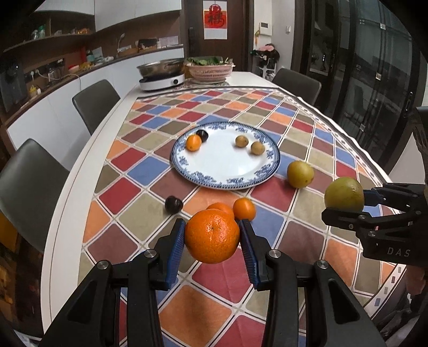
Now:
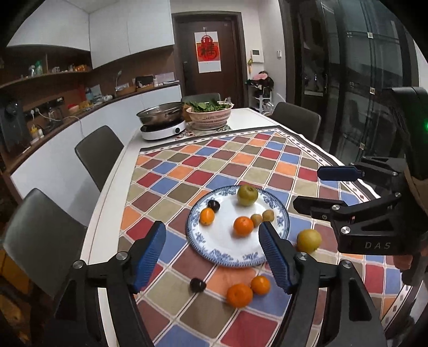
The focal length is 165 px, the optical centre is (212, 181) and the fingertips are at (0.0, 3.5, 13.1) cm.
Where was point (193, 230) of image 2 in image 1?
[178, 154]
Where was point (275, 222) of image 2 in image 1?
[264, 155]
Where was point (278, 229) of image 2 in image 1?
[267, 161]
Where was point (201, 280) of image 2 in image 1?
[179, 199]
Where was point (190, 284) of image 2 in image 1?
[165, 204]
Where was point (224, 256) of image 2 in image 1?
[206, 178]
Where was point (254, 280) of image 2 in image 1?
[237, 202]
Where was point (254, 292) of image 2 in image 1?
[236, 217]
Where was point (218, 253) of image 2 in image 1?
[200, 175]
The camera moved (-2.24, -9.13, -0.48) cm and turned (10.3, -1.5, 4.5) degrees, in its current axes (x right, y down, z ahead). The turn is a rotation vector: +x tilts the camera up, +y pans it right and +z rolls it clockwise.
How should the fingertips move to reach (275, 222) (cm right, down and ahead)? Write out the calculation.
Match in image 1: (264, 155)
Lens distortion: too large to triangulate
Estimated depth ~ 32.3 cm
Right of the camera ~ 13.3 cm
Down from the camera ~ 8.7 cm
Offset = (right, down, depth) - fingertips = (13.3, 8.7, 32.3) - (0.0, 3.5, 13.1) = (13.3, 5.2, 19.2) cm
If I closed now, would that point be between the fingertips? no
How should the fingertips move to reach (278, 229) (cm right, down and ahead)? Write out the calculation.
Match in image 1: (267, 161)
Lens distortion: too large to triangulate
Estimated depth ~ 30.4 cm
Right of the camera ~ 13.5 cm
Down from the camera ~ 9.8 cm
Offset = (right, down, depth) - fingertips = (13.5, 9.8, 30.4) - (0.0, 3.5, 13.1) = (13.5, 6.3, 17.3) cm
If I closed now, would that point be between the fingertips? no
